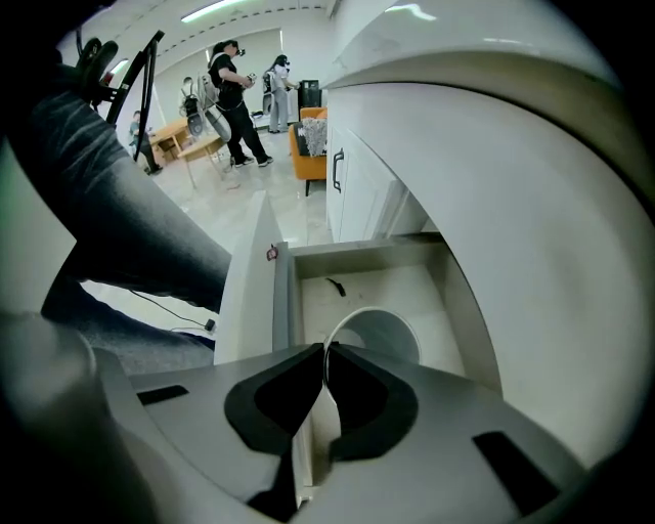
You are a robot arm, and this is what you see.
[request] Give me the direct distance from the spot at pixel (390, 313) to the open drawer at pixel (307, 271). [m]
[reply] 0.127
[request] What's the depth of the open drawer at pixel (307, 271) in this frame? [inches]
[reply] 8.3
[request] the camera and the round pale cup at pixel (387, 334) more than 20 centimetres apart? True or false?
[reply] false
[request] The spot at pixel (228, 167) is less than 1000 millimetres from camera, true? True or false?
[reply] false
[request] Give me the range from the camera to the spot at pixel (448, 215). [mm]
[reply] 84
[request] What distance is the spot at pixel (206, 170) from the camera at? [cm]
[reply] 164.2
